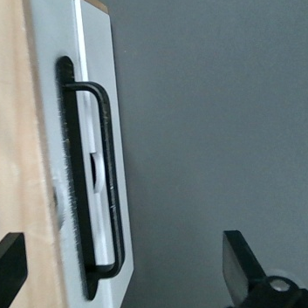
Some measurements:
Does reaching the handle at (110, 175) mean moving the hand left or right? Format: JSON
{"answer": "left"}
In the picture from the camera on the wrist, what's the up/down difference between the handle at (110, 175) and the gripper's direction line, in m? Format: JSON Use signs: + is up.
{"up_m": 0.012}
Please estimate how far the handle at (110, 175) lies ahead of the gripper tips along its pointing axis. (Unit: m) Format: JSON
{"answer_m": 0.116}
